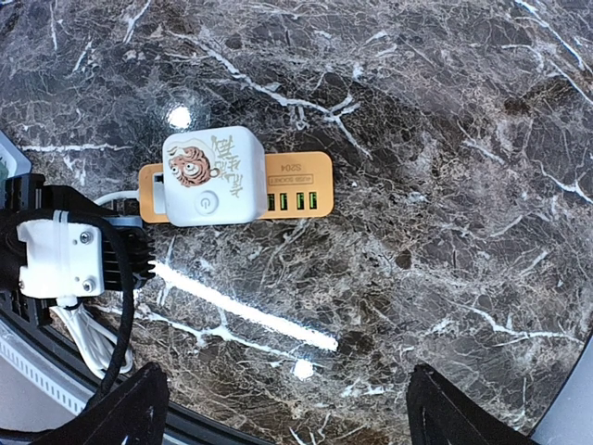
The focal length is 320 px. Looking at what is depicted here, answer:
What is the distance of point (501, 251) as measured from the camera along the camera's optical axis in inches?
10.02

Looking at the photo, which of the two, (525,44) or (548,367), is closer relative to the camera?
(525,44)

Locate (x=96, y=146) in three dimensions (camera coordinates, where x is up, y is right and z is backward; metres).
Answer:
(0.077, -0.194, -0.277)

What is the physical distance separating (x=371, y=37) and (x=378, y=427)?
1.269ft

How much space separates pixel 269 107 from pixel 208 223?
13.1 centimetres

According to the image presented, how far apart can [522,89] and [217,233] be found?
32.8 centimetres

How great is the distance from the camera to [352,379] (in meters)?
0.278

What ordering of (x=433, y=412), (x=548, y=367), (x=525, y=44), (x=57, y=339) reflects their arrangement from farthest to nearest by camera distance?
(x=57, y=339), (x=548, y=367), (x=525, y=44), (x=433, y=412)

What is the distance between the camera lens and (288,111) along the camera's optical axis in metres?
0.259

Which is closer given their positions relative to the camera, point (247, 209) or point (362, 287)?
point (247, 209)

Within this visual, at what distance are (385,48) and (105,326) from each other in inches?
15.59

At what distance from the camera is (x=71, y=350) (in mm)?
305

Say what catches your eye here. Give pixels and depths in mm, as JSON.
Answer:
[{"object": "white cube adapter", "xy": [208, 175], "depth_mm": 177}]

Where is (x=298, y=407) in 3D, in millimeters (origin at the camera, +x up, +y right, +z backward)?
(-187, 11, -286)

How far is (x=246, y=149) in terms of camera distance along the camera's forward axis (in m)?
0.176

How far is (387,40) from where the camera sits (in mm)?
245

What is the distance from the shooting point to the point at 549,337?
0.842ft

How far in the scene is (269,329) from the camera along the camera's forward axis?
28.0 centimetres
